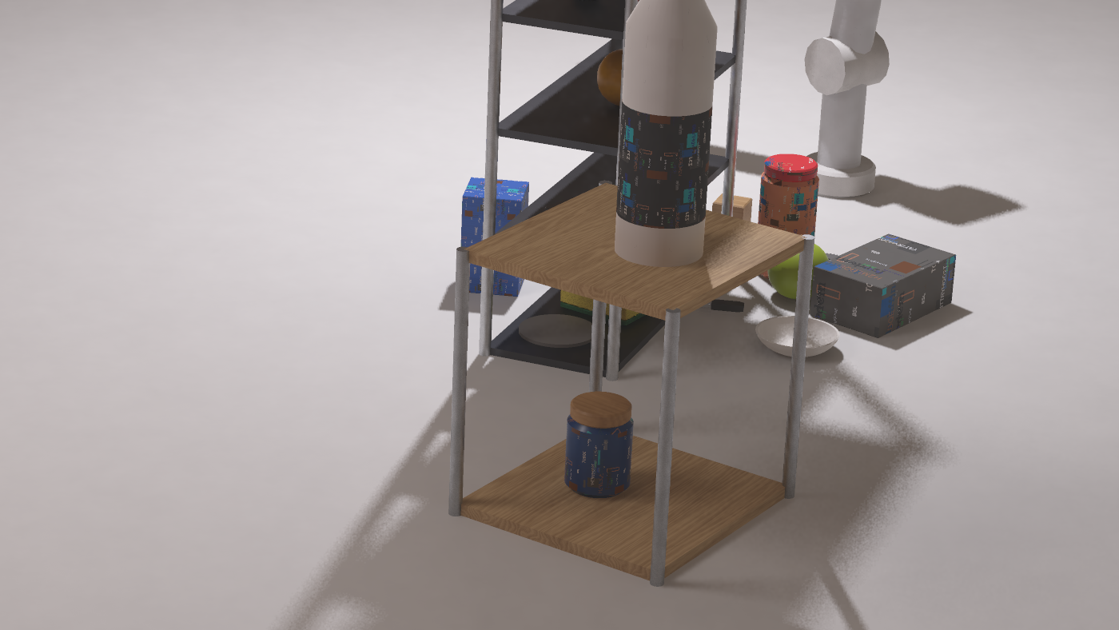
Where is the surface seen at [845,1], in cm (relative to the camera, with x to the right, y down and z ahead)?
(37.0, -40.6, 391.7)

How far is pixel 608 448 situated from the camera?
121.04 inches

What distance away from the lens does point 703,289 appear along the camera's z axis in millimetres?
2902

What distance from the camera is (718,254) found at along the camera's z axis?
2988mm

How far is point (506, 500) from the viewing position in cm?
308.8

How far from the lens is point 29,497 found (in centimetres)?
307.6

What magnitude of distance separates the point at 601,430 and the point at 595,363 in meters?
0.183

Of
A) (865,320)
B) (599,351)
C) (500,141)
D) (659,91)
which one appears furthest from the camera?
(500,141)

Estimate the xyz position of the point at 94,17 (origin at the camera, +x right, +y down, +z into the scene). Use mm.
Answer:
(-710, -453, 4614)

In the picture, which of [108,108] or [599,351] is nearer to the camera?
[599,351]

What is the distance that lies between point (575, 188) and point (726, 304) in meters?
0.229

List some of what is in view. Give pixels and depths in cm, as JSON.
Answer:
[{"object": "box", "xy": [882, 285], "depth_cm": 354.4}, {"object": "bowl", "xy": [782, 333], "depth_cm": 354.4}]

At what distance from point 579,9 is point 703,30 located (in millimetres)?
484

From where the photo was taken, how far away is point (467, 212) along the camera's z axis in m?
3.602

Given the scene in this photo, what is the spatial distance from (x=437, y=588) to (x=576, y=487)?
234 mm

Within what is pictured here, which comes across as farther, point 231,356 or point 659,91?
point 231,356

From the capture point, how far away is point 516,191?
361.7cm

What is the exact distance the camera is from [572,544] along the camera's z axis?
3006 mm
